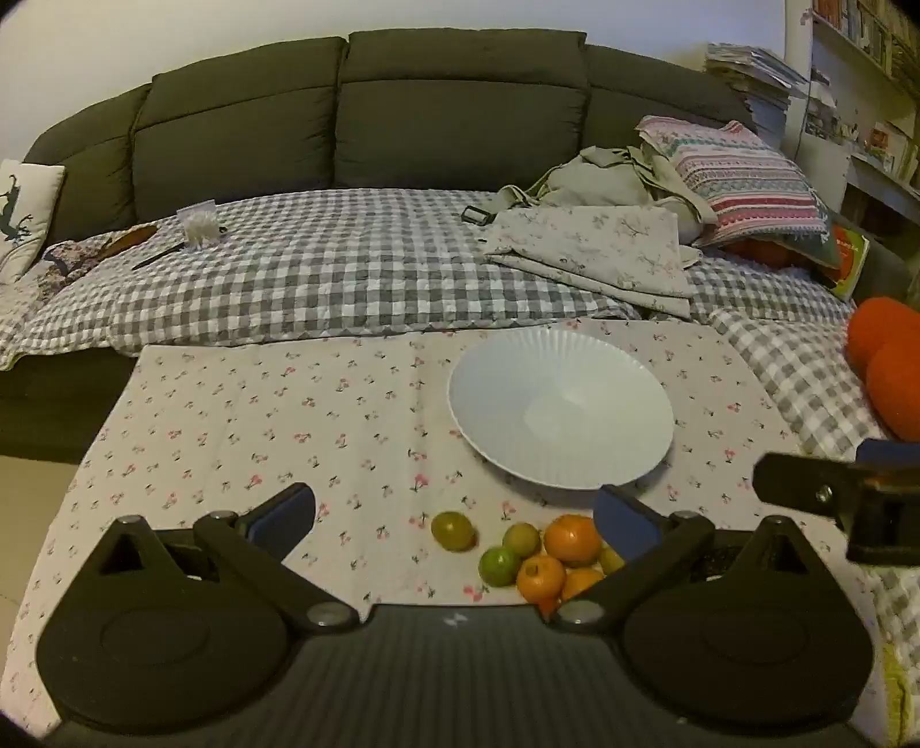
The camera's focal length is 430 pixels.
Which is nearest the camera out of the folded floral cloth at (598, 247) and the white plate? -> the white plate
need width of the bright green fruit at (498, 566)
Round it. -> 3 cm
Depth of the dark sofa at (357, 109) from the viewer? Round it. -> 83 cm
What distance is there between the bright green fruit at (498, 566) and the striped cushion at (742, 172)? Round it. -> 78 cm
